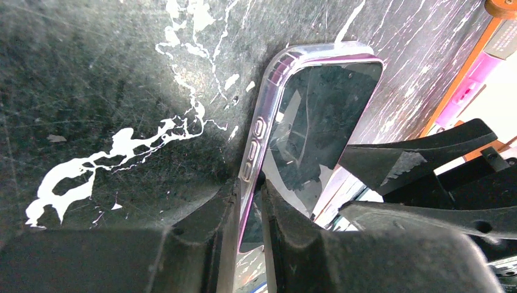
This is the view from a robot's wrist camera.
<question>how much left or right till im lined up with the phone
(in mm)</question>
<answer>Right 32 mm</answer>
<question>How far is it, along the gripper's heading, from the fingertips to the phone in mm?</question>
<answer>Approx. 17 mm</answer>
